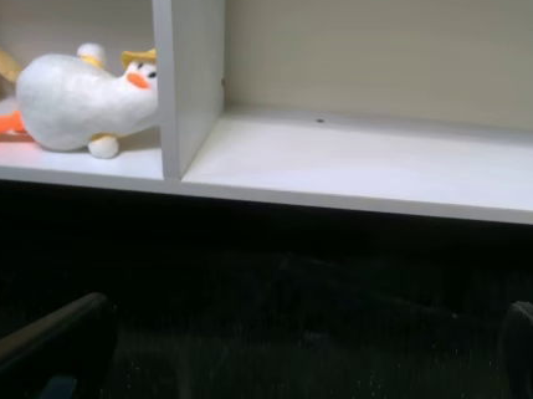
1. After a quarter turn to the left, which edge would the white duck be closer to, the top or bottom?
bottom
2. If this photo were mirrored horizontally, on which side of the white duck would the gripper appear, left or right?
left
